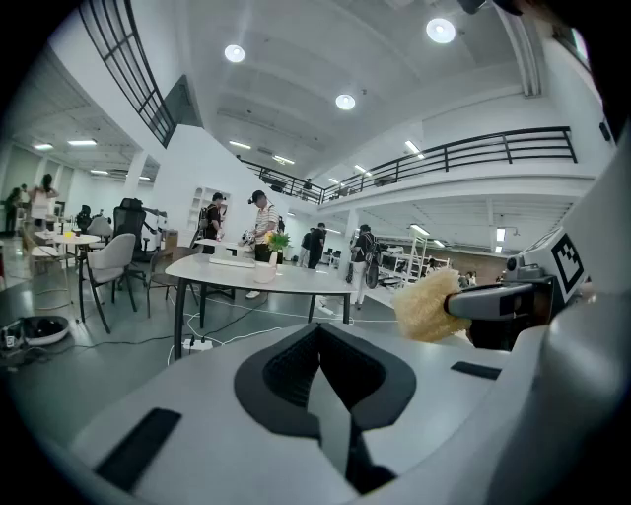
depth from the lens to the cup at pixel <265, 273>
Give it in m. 0.71 m.
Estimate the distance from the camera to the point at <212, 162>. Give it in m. 3.05 m.
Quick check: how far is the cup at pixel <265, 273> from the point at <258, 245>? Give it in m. 1.52 m.
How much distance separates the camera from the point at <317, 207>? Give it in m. 5.62 m.
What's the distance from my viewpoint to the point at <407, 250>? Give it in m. 3.29 m.
